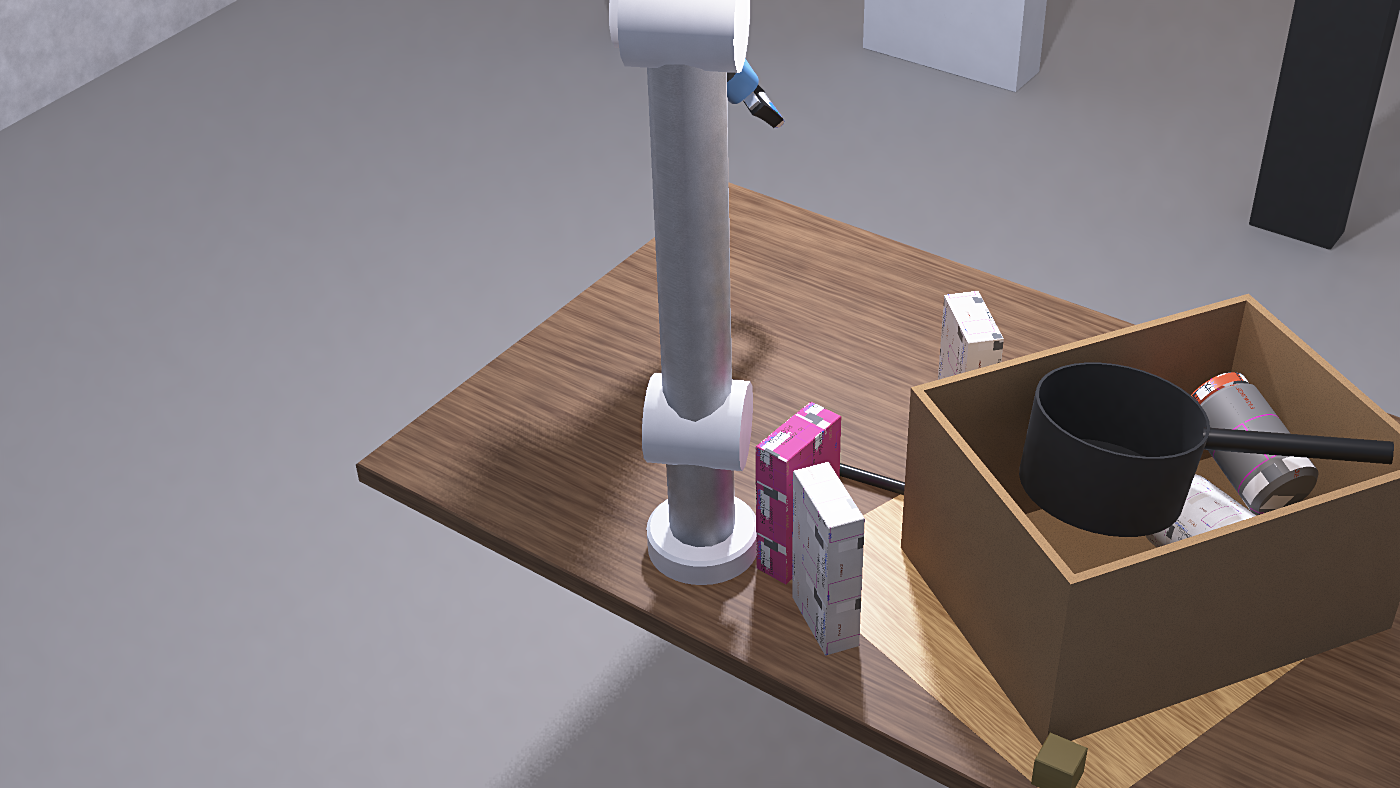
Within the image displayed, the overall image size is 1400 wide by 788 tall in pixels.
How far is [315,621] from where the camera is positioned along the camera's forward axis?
9.469 ft

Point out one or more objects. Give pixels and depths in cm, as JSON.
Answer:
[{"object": "box", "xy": [827, 557], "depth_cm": 160.0}]

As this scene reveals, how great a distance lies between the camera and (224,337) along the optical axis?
354.6cm

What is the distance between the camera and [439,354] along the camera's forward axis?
11.409ft

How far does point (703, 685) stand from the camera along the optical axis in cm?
274.7

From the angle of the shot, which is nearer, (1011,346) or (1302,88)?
(1011,346)

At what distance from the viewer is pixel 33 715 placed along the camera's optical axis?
2738 millimetres

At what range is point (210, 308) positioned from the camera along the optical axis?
3632 mm

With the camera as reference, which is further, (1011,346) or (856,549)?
(1011,346)

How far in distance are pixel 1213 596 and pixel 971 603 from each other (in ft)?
0.779

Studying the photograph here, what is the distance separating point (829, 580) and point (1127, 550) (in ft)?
1.217

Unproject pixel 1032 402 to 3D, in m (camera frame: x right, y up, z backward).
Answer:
(0.344, -0.009, -1.734)

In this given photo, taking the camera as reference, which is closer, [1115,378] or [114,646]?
[1115,378]

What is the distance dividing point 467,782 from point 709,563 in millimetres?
1028

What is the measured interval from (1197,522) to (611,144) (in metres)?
2.686

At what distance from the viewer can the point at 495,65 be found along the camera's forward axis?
176.43 inches

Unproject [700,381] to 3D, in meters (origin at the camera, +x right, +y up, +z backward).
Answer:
(0.000, 0.012, -1.629)

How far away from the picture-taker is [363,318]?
3.586m
